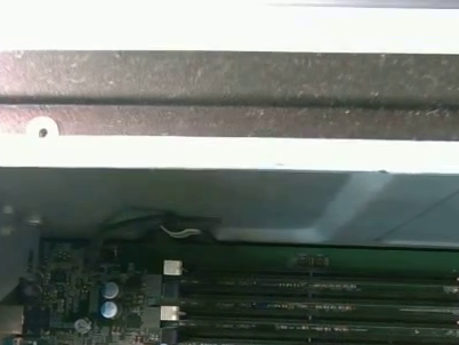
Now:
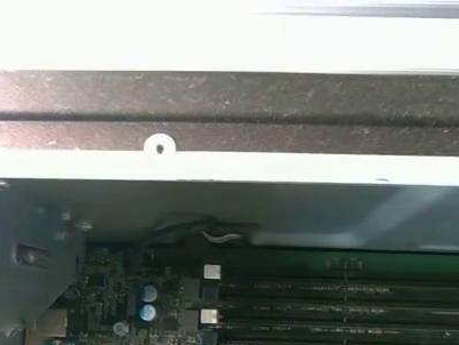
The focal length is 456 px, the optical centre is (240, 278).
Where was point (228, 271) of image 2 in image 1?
[192, 267]
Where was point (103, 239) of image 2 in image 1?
[62, 234]
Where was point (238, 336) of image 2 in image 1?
[201, 333]
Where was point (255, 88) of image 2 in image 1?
[141, 67]
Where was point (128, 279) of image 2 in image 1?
[90, 275]
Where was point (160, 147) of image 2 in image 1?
[43, 131]
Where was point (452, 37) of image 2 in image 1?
[426, 27]
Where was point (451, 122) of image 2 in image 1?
[352, 102]
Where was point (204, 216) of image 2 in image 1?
[158, 210]
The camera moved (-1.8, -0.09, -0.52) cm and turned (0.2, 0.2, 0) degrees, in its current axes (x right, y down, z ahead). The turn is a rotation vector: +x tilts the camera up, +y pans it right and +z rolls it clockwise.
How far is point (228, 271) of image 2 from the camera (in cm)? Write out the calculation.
Same point in image 1: (192, 267)
Lens distortion: small
Without the rotation = (192, 267) rotated by (-0.2, -0.2, 0) degrees = (190, 269)
Parallax in x = 190 - 228 = -38 px
Pixels from centre = 190 - 240 = -50 px
Depth = (focal length * move right - pixels from centre * move ahead) / parallax = (456 * (-1.8) - (-50) * (-0.52)) / (-38) = (-820.8 - 26) / (-38) = -846.8 / (-38) = 22.3 cm
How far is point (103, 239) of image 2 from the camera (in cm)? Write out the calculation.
Same point in image 1: (62, 234)
Lens distortion: small
Without the rotation = (62, 234) rotated by (-0.2, -0.2, 0) degrees = (60, 236)
Parallax in x = 60 - 103 = -43 px
Pixels from centre = 60 - 240 = -180 px
Depth = (focal length * move right - pixels from centre * move ahead) / parallax = (456 * (-1.8) - (-180) * (-0.52)) / (-43) = (-820.8 - 93.6) / (-43) = -914.4 / (-43) = 21.3 cm
